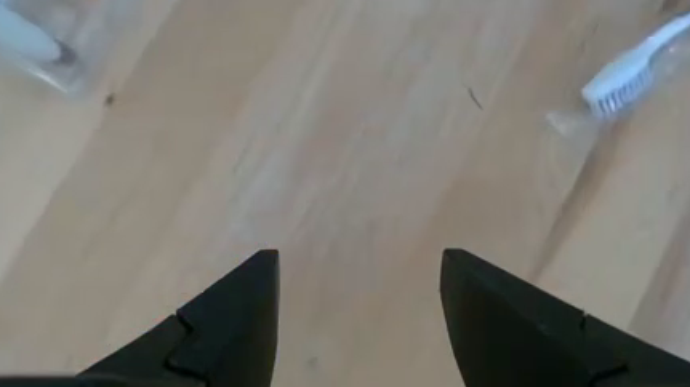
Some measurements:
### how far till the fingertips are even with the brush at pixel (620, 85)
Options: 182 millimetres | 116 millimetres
116 millimetres

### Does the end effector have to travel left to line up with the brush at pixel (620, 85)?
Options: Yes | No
No

